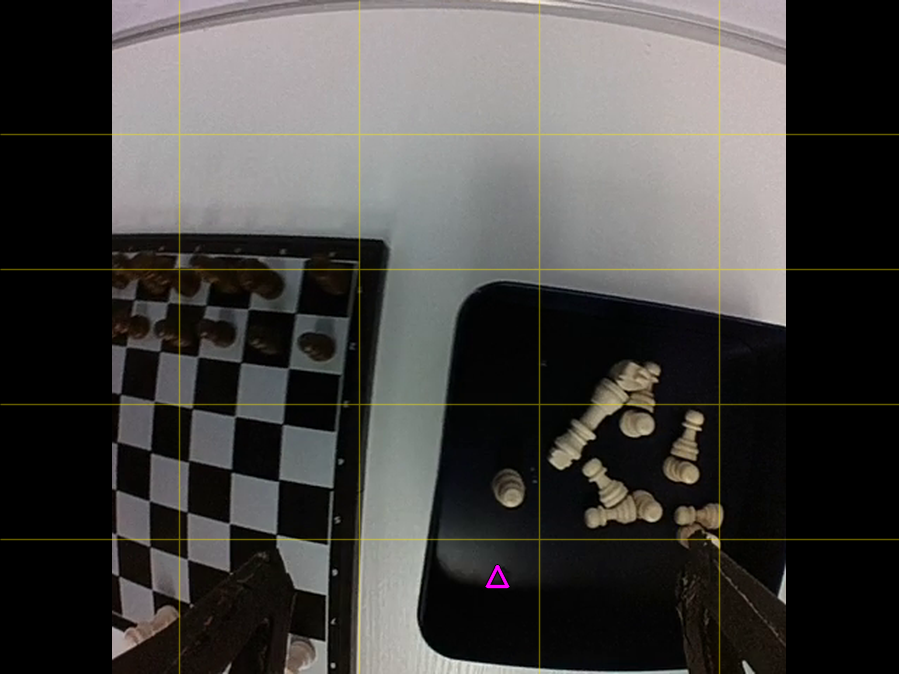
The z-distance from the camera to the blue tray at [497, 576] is 9.9 inches.
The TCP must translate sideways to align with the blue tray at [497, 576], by 0.4 inches right.
